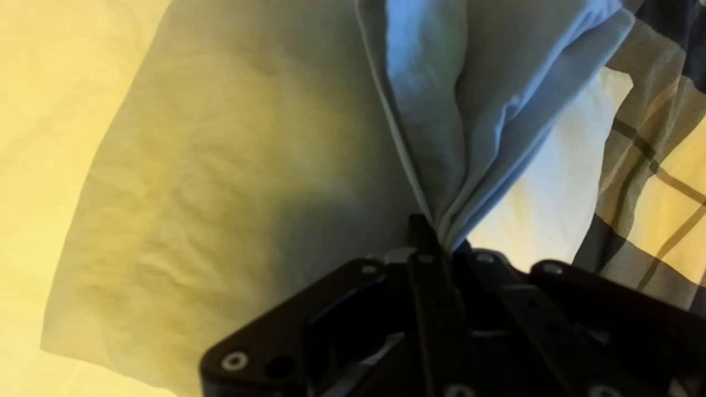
how far is the surface at (x=543, y=165) from the surface at (x=370, y=218) in real life
No need to be exact. Approx. 154 millimetres
Tell me the distance from the viewpoint to the surface at (x=290, y=202). No need to be exact. Approx. 217 millimetres
distance from camera to the surface at (x=358, y=283)? No need to be exact. Approx. 114 millimetres
Check which of the surface at (x=543, y=165) and the surface at (x=151, y=338) is farther from the camera. The surface at (x=543, y=165)
please estimate depth for the surface at (x=328, y=177)
No need to be exact. Approx. 214 millimetres
Range to the surface at (x=370, y=218)? No need to be exact. Approx. 214 millimetres
Give an estimate of the distance between the surface at (x=328, y=177) and the surface at (x=4, y=286). No need to be exact. Approx. 179 millimetres
